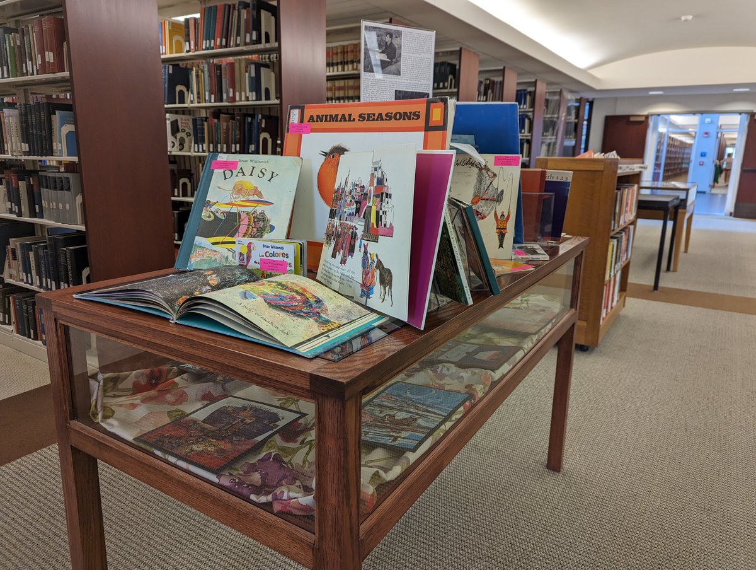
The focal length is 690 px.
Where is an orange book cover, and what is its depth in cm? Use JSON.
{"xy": [354, 136], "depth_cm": 144.2}
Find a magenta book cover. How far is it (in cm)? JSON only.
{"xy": [426, 226], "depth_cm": 114.2}
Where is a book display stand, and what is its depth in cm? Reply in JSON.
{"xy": [600, 232], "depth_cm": 330.1}
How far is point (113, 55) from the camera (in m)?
2.75
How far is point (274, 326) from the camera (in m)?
1.07
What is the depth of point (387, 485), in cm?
113.7
